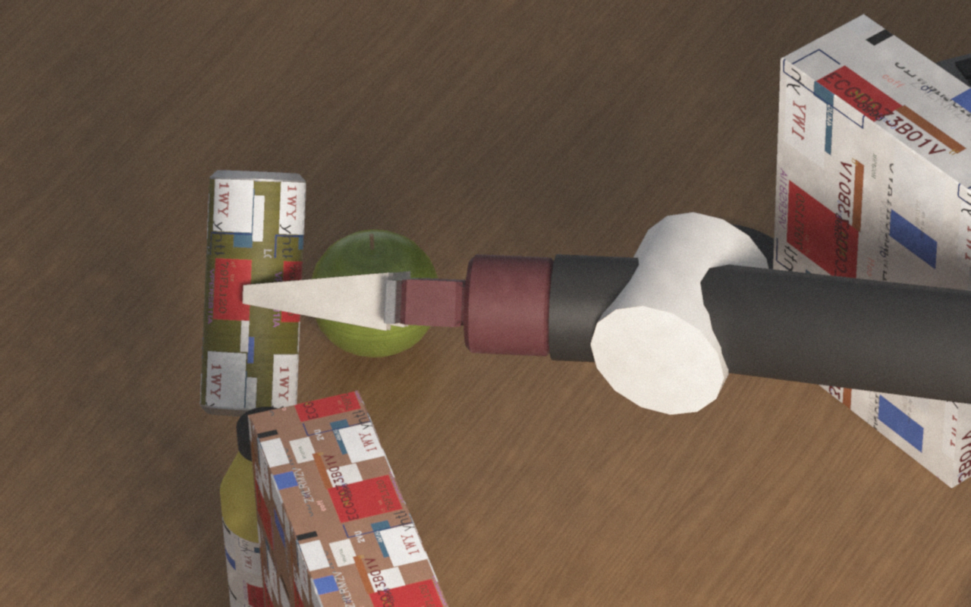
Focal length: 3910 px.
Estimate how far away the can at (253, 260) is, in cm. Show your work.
Actual size ≈ 13.0 cm
Edges: (247, 410), (257, 172)
Apparent size = √((257 - 247)² + (410 - 172)²) = 238 px
Depth = focal length · actual size / apparent size = 3910 · 13.0 / 238 = 213.6 cm
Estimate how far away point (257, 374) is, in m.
2.128
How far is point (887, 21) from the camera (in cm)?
253.7
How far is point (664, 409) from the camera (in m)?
2.121
